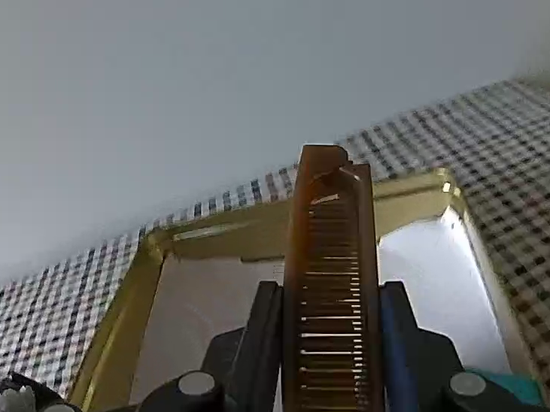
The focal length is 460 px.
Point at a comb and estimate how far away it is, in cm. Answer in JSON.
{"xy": [331, 277], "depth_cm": 11.9}
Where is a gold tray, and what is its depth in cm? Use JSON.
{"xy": [252, 234], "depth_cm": 28.2}
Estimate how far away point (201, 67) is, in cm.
37.1
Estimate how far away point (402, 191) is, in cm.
26.7
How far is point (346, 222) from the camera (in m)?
0.131
